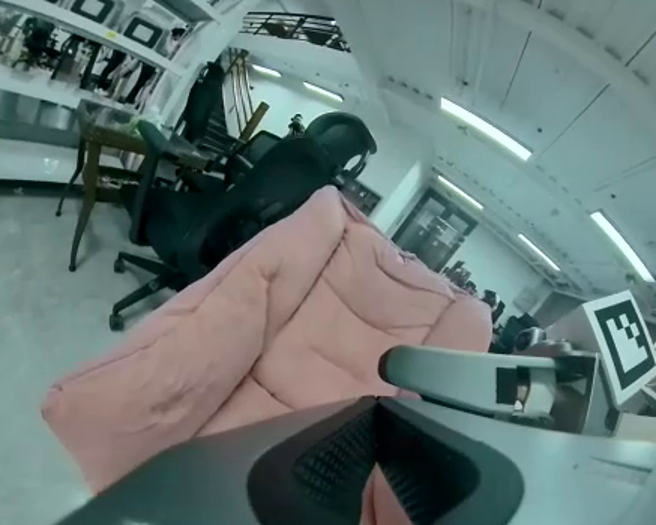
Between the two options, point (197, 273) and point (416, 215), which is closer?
point (197, 273)

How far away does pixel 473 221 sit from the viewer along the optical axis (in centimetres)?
442.5

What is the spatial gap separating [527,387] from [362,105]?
18.184 feet

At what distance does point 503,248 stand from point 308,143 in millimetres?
5355

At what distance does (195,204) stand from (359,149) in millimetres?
807

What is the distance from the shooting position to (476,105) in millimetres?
2342

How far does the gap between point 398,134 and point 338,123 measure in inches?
172.50

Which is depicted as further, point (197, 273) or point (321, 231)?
point (197, 273)

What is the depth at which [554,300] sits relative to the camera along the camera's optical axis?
3.698 metres

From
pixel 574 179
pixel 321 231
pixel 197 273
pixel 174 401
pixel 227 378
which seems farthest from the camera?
pixel 574 179

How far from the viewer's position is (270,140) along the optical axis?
1886 mm

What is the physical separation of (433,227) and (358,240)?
15.474ft

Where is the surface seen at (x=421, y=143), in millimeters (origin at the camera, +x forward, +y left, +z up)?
(4041, -1747, 2427)

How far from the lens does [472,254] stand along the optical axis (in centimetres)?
444.2

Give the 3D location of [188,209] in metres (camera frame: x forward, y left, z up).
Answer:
(0.959, 0.618, 0.241)

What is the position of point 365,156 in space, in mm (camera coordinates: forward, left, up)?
(747, -119, 367)

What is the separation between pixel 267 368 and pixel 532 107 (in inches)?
126.39

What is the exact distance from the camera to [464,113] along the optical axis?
2.104 m

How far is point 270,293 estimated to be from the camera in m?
0.495

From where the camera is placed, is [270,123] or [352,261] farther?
[270,123]

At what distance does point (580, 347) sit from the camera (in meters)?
0.081

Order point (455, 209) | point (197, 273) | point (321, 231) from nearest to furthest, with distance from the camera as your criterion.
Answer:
point (321, 231), point (197, 273), point (455, 209)

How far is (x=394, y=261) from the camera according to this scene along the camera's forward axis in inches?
24.23
